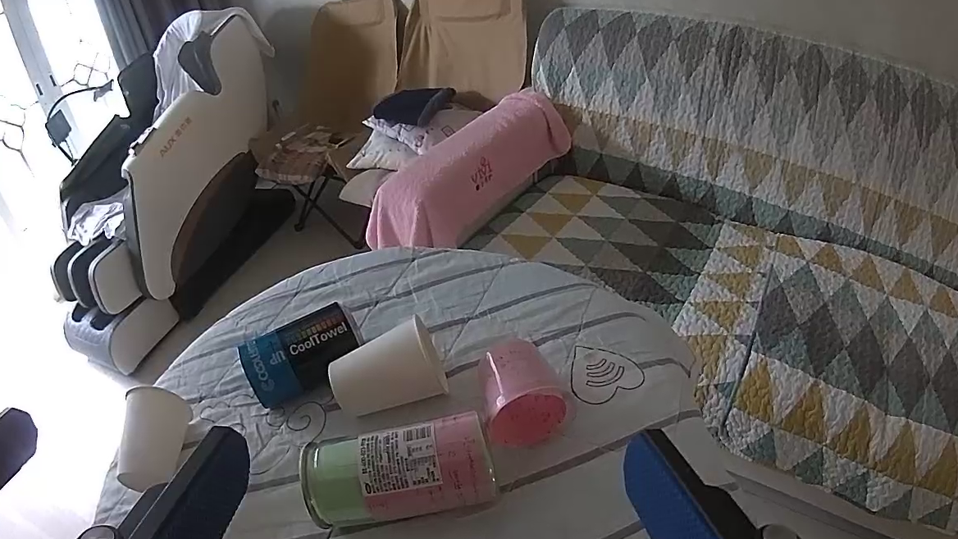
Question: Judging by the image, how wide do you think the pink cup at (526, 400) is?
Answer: 2 inches

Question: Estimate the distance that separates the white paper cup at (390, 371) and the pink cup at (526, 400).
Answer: 5 inches

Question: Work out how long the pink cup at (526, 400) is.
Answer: 3 inches

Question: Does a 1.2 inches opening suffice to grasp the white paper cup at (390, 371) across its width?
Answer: No

